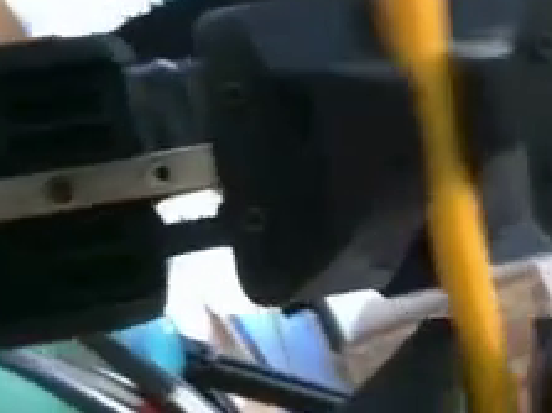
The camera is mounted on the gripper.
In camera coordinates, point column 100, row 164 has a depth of 19.5 centimeters.
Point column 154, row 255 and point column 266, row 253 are 4.3 centimeters apart.
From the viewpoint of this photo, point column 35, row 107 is 19.5 centimeters away.
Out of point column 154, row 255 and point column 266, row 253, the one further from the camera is point column 154, row 255.
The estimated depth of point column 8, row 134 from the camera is 19.5 centimeters.
